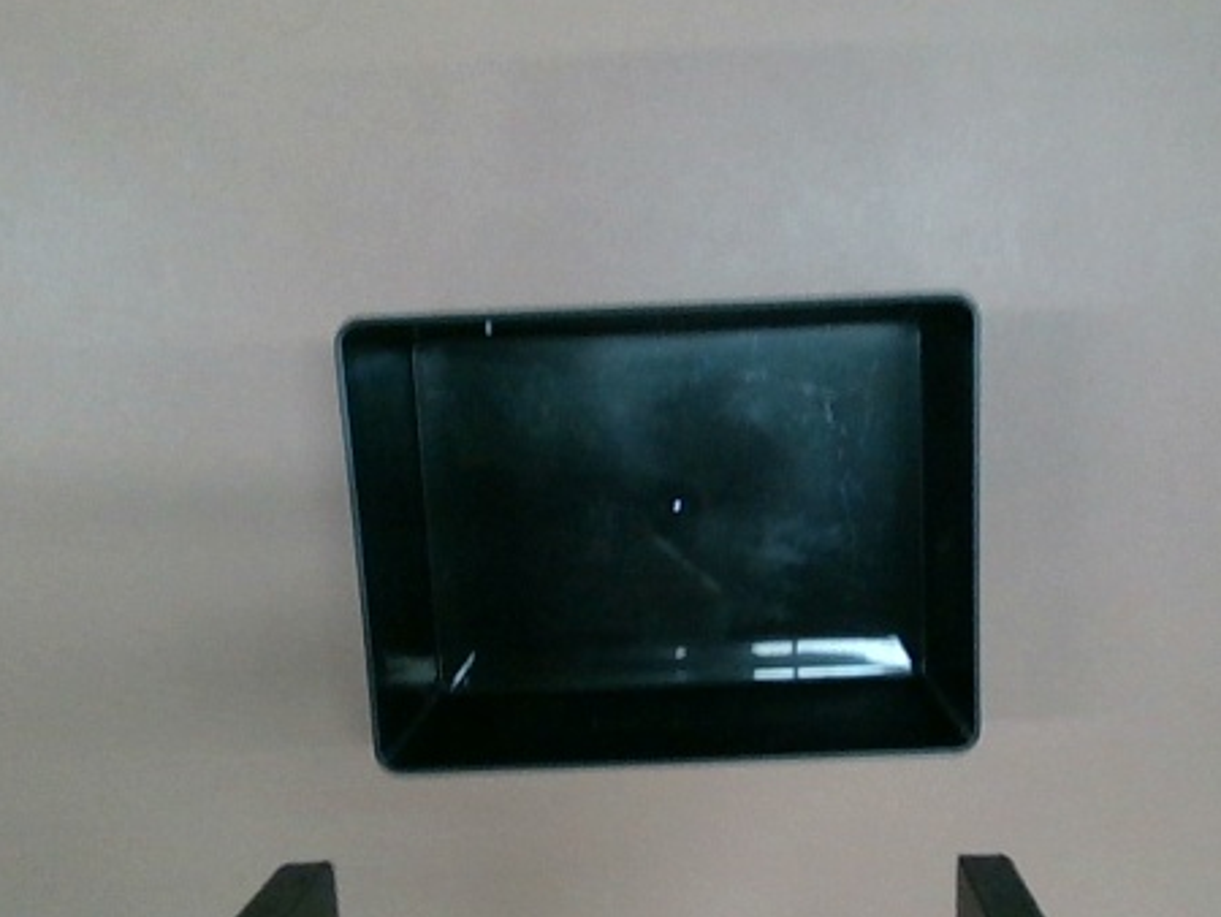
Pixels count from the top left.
The box has a width of 0.324 metres.
The box has a depth from the camera of 0.571 metres.
